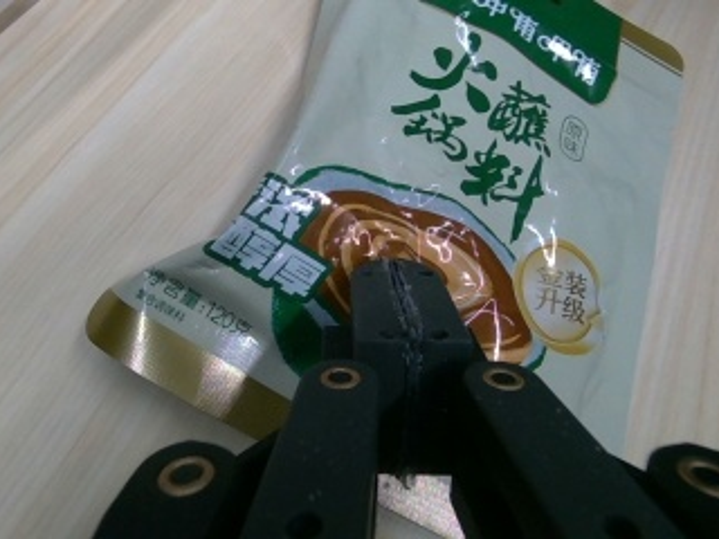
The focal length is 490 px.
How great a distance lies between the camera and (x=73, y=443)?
0.101 metres

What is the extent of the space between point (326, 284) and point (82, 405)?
0.197ft

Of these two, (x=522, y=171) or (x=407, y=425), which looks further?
(x=522, y=171)

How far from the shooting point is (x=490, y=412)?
64mm

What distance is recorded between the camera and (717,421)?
0.132 meters

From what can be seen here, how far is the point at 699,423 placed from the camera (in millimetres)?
131

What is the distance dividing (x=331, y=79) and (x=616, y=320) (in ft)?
0.340

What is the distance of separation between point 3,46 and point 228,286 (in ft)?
0.318

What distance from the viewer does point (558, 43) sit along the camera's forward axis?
0.156m

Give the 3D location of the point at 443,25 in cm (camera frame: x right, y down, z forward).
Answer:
(2.5, -7.2, 14.4)

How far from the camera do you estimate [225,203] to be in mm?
127

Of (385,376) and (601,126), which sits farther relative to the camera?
(601,126)

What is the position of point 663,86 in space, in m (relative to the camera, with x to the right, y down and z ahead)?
(0.108, -0.065, 0.174)

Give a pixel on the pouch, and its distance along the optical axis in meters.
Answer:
(454, 192), 0.129 meters

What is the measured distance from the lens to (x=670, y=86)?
0.175 meters

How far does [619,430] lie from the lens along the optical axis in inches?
4.95

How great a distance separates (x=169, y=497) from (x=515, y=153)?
120 millimetres

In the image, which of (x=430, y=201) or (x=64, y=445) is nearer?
(x=64, y=445)
